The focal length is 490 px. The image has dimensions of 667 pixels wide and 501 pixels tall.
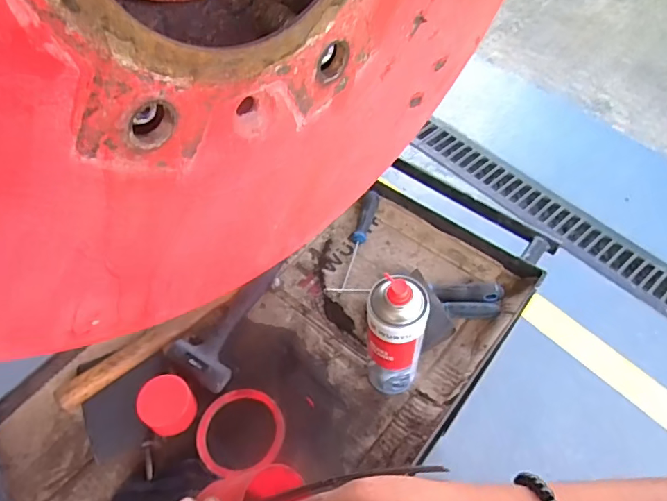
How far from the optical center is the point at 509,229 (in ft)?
2.573

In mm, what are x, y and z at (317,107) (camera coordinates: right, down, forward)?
(-6, -54, 184)

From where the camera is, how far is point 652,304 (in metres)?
1.564

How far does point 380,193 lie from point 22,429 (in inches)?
24.13

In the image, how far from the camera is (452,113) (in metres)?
2.071

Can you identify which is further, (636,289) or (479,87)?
(479,87)

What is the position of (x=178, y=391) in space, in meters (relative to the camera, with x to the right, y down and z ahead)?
(-0.196, 0.179, 0.622)

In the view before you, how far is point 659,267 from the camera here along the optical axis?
63.34 inches

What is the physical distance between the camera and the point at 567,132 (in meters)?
2.017

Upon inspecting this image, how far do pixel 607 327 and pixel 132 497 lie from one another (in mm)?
1566

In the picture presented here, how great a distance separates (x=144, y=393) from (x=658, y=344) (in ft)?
5.153

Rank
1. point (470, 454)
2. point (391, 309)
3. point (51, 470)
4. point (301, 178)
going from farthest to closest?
point (470, 454)
point (51, 470)
point (391, 309)
point (301, 178)

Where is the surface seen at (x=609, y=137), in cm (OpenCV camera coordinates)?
(110.0, -45.0, 196.0)

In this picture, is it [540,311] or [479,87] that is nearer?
[540,311]

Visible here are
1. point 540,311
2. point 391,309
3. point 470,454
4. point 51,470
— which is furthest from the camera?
point 540,311

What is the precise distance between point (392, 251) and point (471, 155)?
1.310 metres

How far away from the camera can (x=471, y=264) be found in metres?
0.754

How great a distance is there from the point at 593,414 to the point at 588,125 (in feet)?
3.989

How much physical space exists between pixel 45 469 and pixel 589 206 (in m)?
1.980

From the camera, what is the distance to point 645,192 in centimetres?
184.2

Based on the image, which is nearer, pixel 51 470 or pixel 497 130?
pixel 51 470

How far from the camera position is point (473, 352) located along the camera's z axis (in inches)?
26.76

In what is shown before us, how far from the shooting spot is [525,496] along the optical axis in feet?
0.811
